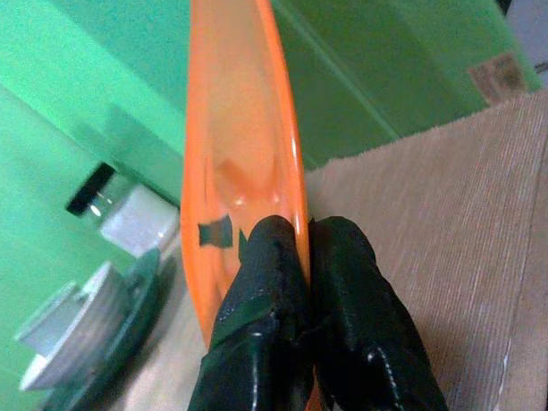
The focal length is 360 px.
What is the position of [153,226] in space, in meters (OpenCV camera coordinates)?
(-0.189, 0.033, 0.568)

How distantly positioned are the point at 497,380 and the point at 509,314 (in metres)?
0.022

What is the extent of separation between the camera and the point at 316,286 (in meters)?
0.071

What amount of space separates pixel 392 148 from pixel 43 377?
15.23 inches

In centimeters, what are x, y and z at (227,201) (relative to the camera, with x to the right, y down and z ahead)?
(-2.3, -0.2, 18.3)

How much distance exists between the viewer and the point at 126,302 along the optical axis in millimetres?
418

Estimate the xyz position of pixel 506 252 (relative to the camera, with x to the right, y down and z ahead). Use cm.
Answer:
(9.0, 1.8, 13.9)

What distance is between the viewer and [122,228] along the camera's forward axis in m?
0.560

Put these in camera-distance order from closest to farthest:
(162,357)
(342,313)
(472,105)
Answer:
(342,313), (472,105), (162,357)

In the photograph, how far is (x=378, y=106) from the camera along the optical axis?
216 mm

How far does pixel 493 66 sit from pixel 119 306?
407 millimetres

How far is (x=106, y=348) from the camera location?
386 mm

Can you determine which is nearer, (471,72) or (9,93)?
(471,72)

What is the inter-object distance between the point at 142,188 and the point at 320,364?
1.822 feet

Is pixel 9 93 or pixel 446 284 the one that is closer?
pixel 446 284

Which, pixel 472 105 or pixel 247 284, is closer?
pixel 247 284

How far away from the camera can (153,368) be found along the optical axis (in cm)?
32.5

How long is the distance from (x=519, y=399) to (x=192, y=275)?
0.183 m

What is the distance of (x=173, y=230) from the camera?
0.577 m

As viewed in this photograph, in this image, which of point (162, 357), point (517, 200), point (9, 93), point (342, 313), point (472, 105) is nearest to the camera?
point (342, 313)

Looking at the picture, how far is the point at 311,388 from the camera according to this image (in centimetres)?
6.4

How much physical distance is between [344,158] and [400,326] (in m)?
0.220

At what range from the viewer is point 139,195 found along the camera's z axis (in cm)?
56.6
